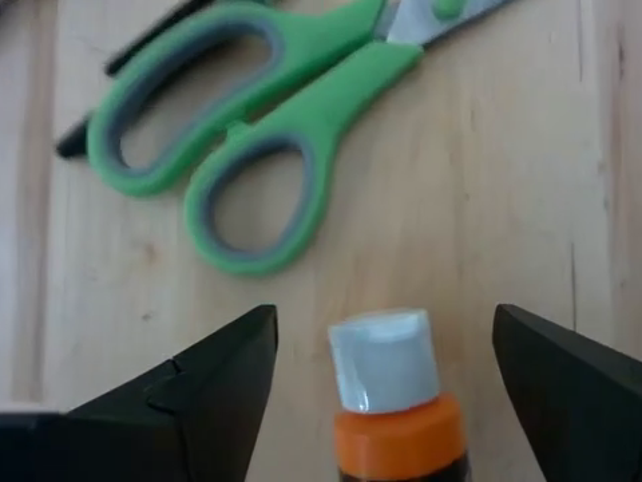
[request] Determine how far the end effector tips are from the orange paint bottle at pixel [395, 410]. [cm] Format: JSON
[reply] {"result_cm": 2.1}
